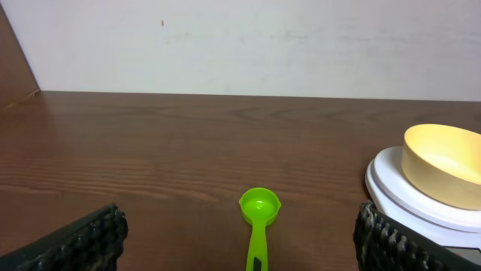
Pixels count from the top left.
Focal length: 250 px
- Is the white scale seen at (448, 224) higher or lower than the gripper's aim point in the wrist camera, and by what distance? Tell me briefly.
- 128 mm down.
- In this image, how far are the gripper's fingertips from the pale yellow bowl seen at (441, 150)? Tell me briefly.
- Around 345 mm, I'd say.
- Test item: indicate whether the white scale is located left or right of the gripper. Tell me briefly.
- From what I can see, right.
- How far does the hand have to reach forward to get level with the white scale? Tell me briefly.
- Roughly 121 mm ahead of the tips.
